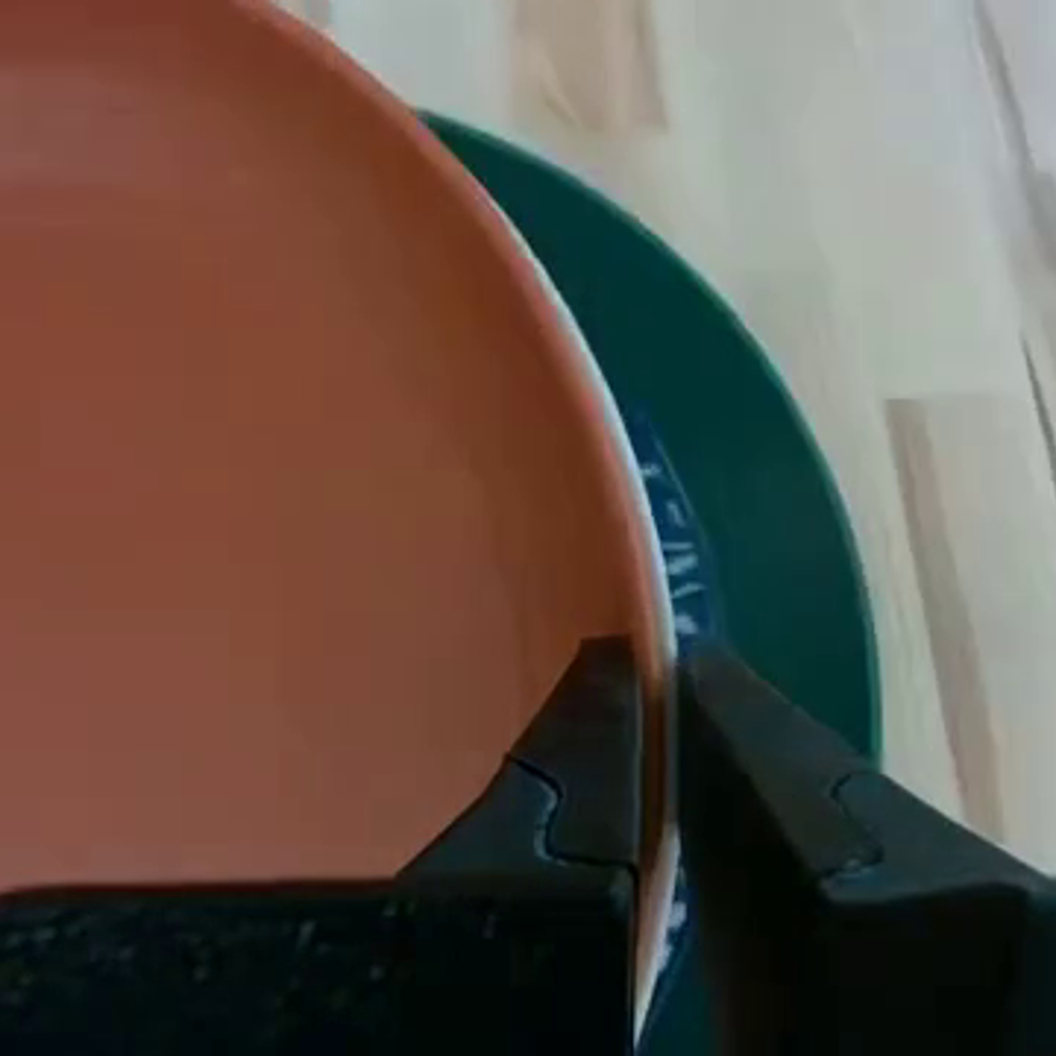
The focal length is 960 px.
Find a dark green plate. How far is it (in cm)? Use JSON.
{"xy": [693, 379], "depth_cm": 20.6}
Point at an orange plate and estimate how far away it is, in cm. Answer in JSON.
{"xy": [156, 547], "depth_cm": 13.1}
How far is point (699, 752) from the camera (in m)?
0.085
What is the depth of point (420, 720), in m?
0.123
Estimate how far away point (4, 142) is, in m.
0.131
